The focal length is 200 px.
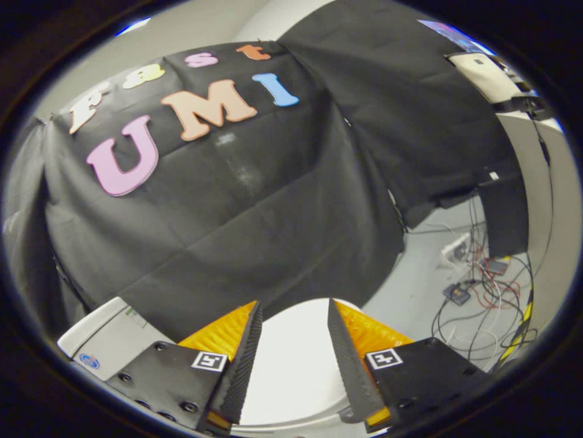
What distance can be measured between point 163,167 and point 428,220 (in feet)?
4.50

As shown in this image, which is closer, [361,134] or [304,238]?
[304,238]

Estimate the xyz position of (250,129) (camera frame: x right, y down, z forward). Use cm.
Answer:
(-17.1, -42.7, 73.8)

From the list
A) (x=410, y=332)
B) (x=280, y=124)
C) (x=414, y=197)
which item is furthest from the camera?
(x=414, y=197)

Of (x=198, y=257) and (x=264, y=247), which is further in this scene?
(x=264, y=247)

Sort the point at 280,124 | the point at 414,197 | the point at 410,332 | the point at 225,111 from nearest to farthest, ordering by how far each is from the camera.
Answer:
the point at 410,332
the point at 225,111
the point at 280,124
the point at 414,197

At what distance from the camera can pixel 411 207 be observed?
3.377 ft

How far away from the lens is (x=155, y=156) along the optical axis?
1.902ft

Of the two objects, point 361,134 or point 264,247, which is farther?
point 361,134

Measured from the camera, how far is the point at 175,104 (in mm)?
591

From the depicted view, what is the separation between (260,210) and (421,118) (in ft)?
3.11

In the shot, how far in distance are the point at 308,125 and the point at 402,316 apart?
104.5 cm

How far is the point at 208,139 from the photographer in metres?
0.67

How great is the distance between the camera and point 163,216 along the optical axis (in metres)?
0.59

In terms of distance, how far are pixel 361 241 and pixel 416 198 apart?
1.540ft

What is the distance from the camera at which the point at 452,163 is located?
74.1cm

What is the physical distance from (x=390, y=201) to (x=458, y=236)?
465 mm

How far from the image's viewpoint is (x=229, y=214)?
688mm

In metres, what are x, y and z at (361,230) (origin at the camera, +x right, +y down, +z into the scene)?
(0.345, 0.062, 0.937)

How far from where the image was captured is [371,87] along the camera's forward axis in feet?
2.58

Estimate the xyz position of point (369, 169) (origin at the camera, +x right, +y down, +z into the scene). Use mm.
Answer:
(422, -314, 997)

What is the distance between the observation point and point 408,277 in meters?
0.77

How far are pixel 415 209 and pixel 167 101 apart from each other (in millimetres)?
1431
